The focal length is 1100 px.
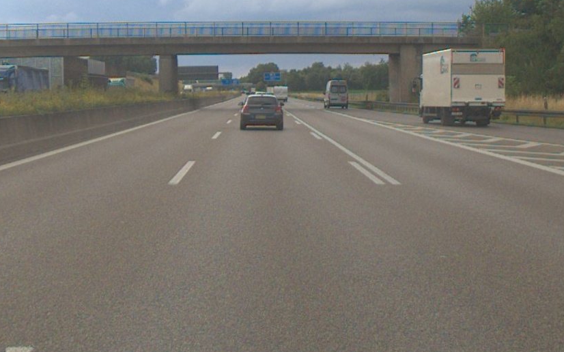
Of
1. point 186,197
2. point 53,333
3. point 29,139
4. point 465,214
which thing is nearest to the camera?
point 53,333

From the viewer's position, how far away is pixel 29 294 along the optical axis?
8.54 meters

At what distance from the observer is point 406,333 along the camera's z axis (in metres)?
7.11

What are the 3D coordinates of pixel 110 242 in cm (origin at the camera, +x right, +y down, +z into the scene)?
(-177, 65, 1144)

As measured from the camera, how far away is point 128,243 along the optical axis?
444 inches

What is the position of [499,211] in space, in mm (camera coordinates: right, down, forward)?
(2883, 437, 14669)

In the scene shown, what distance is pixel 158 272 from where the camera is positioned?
952 cm

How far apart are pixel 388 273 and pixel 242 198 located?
684 centimetres

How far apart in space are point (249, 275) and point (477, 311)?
2.15 m

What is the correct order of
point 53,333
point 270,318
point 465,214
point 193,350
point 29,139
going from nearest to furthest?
point 193,350 < point 53,333 < point 270,318 < point 465,214 < point 29,139

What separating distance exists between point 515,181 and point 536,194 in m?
2.43

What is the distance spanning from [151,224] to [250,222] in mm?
1162

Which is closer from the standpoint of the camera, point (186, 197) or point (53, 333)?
point (53, 333)

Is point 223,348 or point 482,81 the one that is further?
point 482,81

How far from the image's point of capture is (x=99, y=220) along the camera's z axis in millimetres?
13453

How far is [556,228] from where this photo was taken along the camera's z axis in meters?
12.6

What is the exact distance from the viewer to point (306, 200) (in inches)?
619

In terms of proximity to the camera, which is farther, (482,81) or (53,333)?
(482,81)

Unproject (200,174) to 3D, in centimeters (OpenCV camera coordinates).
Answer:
(-155, -4, 2095)

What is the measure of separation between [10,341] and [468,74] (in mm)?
44176

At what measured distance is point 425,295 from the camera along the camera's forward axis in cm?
845

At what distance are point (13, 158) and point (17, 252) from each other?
1522 cm

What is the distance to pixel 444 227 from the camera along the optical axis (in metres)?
12.8
